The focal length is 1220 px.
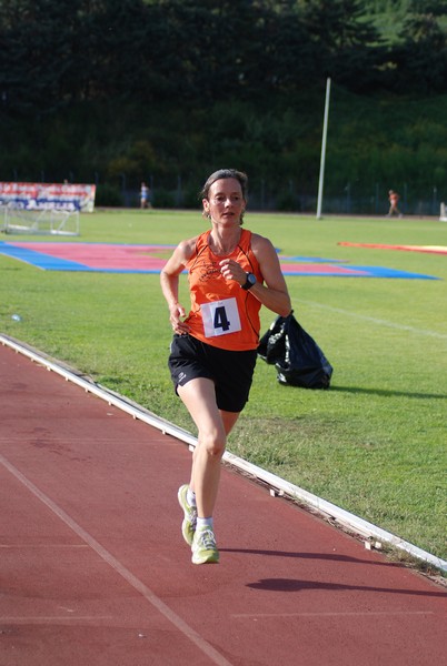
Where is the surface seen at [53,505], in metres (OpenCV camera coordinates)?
(-0.96, 0.98, 6.88)

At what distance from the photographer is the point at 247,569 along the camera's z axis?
5863 millimetres

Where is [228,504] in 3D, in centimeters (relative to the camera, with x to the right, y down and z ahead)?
(3, 100, 711)

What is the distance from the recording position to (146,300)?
1961 cm

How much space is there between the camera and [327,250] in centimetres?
3569

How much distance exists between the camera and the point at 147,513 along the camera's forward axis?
6836mm

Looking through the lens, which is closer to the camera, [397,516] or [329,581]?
[329,581]

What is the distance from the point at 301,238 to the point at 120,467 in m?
35.4

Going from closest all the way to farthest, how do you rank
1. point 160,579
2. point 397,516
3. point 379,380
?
point 160,579
point 397,516
point 379,380

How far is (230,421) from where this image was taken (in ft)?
21.1

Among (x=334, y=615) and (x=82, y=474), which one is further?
(x=82, y=474)

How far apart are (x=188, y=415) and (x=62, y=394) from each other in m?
1.34

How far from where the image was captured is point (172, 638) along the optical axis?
4828 mm

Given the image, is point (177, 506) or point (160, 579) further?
point (177, 506)

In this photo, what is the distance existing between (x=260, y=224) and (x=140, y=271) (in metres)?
29.3

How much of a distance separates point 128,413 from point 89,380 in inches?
64.7

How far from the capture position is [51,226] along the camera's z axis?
1563 inches

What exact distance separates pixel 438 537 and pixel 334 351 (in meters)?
7.89

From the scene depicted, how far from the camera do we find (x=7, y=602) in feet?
16.9

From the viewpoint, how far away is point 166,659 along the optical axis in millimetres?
4594

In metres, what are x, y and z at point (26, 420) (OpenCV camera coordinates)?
(-1.54, 0.68, 9.47)

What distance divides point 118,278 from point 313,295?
14.6 feet

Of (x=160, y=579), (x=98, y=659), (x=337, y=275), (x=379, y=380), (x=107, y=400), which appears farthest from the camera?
(x=337, y=275)
